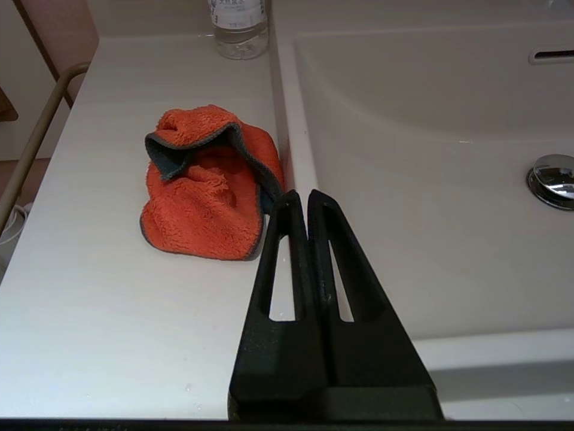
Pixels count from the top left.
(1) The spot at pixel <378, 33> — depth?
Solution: 40.0 cm
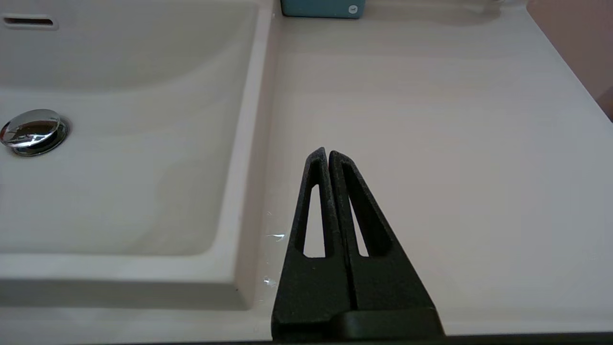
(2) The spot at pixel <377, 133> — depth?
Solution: 32.2 cm
